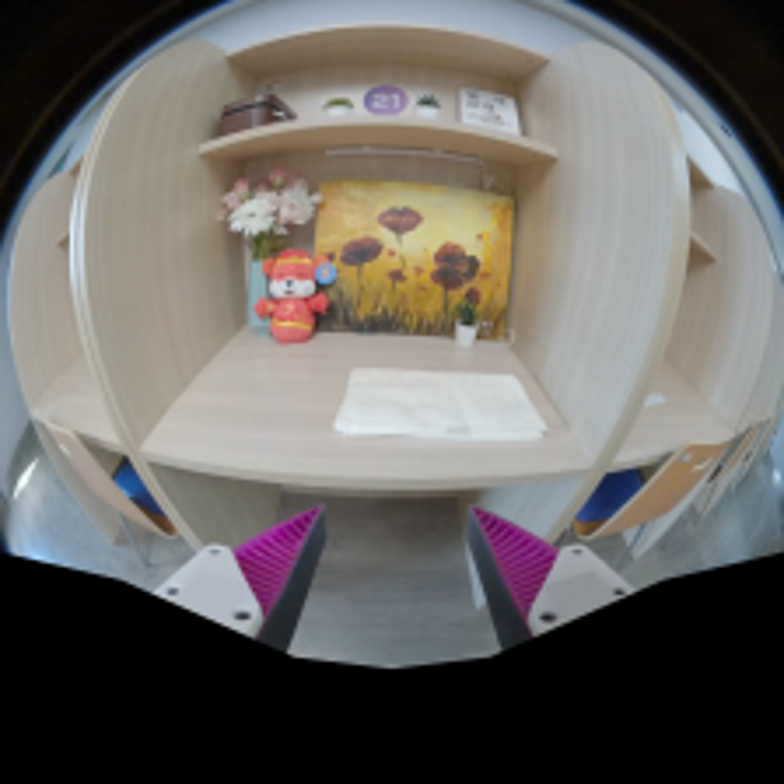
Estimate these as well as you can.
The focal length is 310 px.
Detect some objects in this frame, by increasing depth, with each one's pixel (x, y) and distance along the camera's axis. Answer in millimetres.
1. white folded cloth: [376, 400]; 522 mm
2. pink and white flower bouquet: [264, 215]; 554 mm
3. blue vase: [257, 281]; 657 mm
4. red plush toy: [292, 306]; 664 mm
5. poppy flower painting: [404, 253]; 688 mm
6. small potted plant: [467, 327]; 709 mm
7. blue chair: [614, 491]; 713 mm

